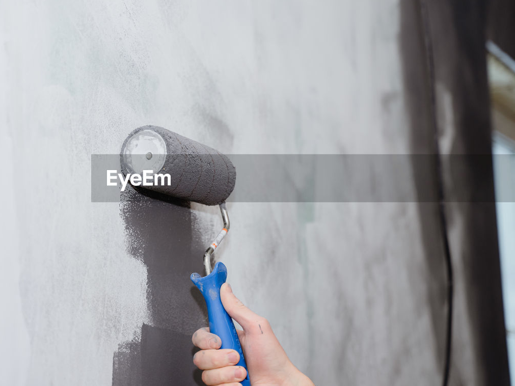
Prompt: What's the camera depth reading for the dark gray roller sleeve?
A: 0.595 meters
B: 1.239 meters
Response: A

